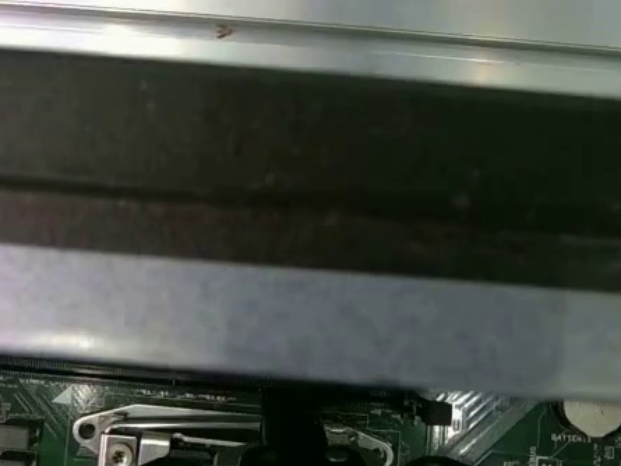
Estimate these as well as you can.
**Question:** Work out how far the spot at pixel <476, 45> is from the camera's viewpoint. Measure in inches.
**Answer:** Estimated at 8.6 in.

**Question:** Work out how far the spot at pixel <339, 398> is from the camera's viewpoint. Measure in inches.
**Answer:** Estimated at 7.2 in.

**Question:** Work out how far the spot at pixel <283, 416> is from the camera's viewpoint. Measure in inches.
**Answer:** Estimated at 5.6 in.

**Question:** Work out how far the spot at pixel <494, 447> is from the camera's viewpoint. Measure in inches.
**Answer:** Estimated at 7.4 in.

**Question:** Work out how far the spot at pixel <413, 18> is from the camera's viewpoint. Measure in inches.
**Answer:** Estimated at 8.5 in.

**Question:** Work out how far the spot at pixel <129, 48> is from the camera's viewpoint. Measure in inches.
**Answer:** Estimated at 8.1 in.

